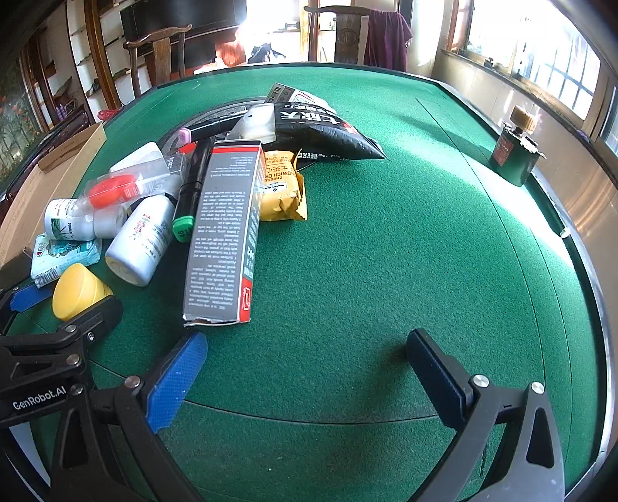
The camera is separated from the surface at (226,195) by 0.108 meters.
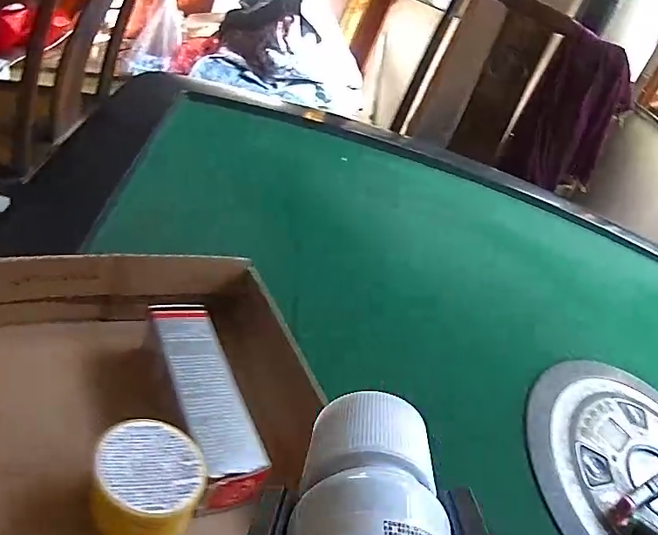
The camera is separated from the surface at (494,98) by 1.222 meters.
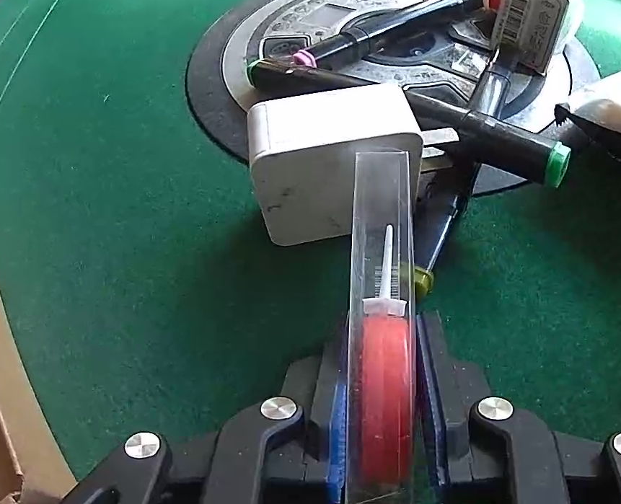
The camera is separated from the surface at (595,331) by 0.121 meters.
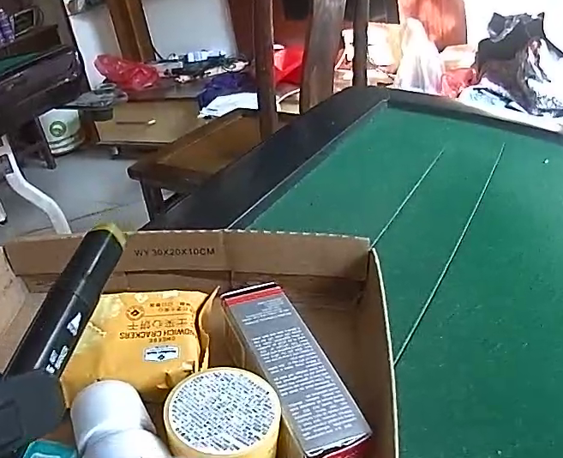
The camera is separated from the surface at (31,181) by 2.528 meters.
